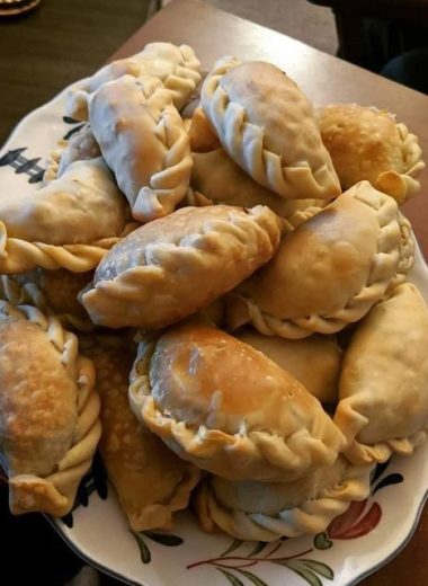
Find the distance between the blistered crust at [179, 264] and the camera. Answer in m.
0.623

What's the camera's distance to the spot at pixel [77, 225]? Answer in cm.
67.1

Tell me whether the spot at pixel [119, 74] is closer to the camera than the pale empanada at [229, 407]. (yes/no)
no

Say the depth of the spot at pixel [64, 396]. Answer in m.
0.630

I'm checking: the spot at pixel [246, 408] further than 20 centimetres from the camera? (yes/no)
yes

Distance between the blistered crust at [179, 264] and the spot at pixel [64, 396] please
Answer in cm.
9.9

